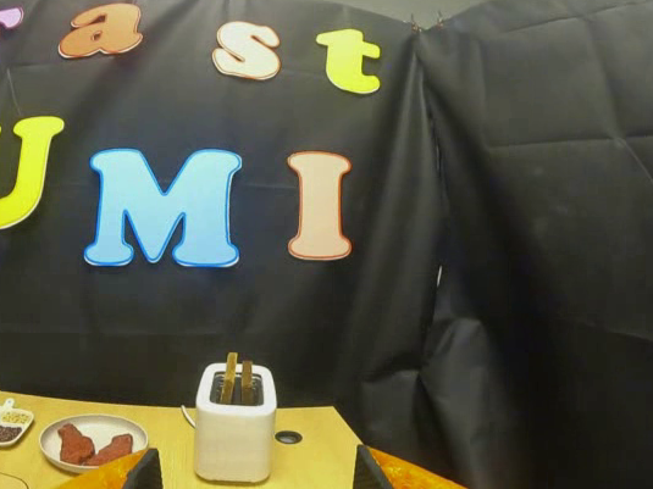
From the camera's viewpoint, is the spot at (x=549, y=217) closer in than the spot at (x=139, y=193)?

yep

From the camera's viewpoint, is the spot at (x=281, y=44) closer in than the spot at (x=542, y=172)?

nope

From the camera's viewpoint, is the spot at (x=275, y=22) closer in than the spot at (x=111, y=353)?

nope

If I'm looking through this camera, how far away is the spot at (x=29, y=227)?

74cm

Distance between the spot at (x=281, y=44) and the spot at (x=111, y=353) please

111cm

How far apart, point to point, are the spot at (x=139, y=193) and the spot at (x=29, y=227)?

30cm

